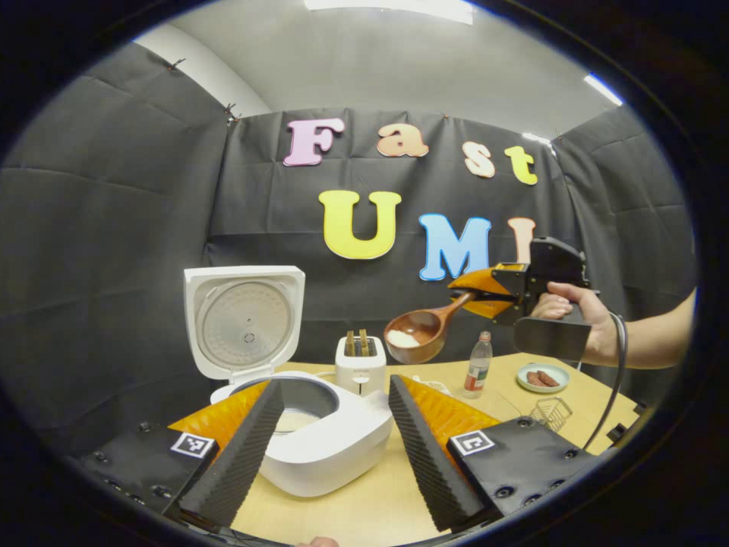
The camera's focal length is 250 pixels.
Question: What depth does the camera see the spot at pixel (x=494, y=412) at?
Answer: Approximately 515 millimeters.

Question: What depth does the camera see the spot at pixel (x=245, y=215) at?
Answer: Approximately 970 millimeters.

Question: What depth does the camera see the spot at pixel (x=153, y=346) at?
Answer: Approximately 601 millimeters.

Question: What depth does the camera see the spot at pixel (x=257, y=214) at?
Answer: Approximately 978 millimeters.

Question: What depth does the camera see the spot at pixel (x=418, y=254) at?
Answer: Approximately 1038 millimeters.

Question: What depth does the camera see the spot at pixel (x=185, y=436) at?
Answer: Approximately 53 millimeters.

